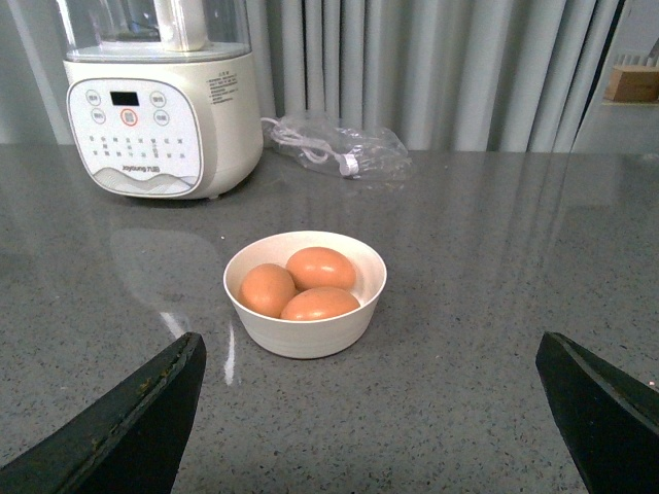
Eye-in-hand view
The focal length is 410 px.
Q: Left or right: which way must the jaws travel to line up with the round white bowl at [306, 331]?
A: I'd say left.
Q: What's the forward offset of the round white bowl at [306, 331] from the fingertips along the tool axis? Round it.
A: 5 in forward.
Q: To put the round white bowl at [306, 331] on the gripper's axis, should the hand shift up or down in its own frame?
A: You'd move down.
